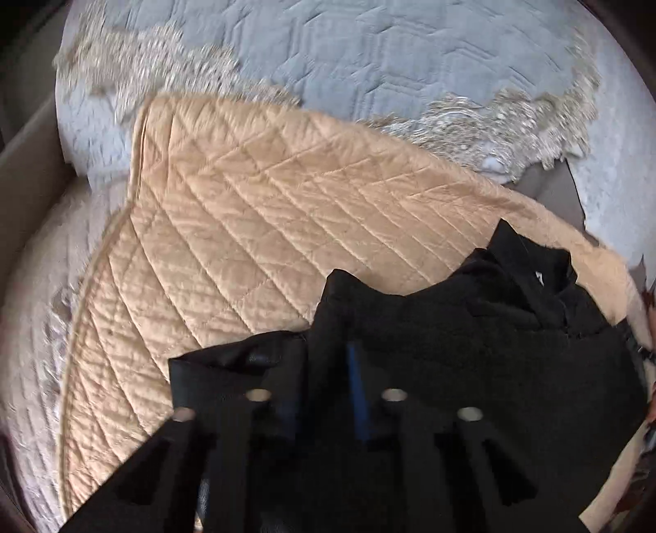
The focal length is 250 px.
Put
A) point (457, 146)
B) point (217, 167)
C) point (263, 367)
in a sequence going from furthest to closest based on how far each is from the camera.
1. point (457, 146)
2. point (217, 167)
3. point (263, 367)

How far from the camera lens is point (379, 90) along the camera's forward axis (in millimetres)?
162

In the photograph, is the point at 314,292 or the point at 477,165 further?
the point at 477,165

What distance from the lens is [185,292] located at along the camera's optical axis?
4.73 inches

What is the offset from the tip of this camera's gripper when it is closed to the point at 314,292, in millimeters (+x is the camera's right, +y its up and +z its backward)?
(-5, 29, -8)

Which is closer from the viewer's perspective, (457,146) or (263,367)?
(263,367)

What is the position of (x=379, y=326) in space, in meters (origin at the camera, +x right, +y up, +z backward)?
(0.024, -0.020, -0.107)

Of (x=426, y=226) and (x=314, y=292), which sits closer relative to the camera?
(x=314, y=292)

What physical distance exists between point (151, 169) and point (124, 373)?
148 mm

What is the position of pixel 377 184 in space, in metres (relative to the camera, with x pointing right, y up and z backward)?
(0.045, 0.081, -0.198)

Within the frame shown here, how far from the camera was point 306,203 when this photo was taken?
0.170 m

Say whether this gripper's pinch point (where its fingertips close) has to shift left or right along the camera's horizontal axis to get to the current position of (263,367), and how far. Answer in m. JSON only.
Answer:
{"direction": "left", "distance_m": 0.023}

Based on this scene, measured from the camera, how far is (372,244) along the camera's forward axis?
0.165 m

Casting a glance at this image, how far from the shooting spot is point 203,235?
0.139 meters

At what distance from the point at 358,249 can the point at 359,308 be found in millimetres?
61

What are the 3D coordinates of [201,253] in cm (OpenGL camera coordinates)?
(-7.1, 1.6, -13.3)

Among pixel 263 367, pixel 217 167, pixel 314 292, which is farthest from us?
pixel 217 167

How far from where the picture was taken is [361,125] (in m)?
0.164

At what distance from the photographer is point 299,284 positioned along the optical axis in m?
0.139

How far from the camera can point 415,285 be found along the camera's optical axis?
0.511 ft

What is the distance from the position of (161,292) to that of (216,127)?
12.0 centimetres

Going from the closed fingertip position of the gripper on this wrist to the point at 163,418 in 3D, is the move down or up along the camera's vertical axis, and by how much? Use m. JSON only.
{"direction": "down", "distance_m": 0.029}

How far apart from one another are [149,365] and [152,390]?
0.013 meters

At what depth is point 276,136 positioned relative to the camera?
0.525ft

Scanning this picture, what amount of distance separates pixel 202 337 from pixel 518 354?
0.186 m

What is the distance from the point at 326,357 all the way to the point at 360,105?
19.5 cm

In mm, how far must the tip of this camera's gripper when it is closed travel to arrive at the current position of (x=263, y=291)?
44
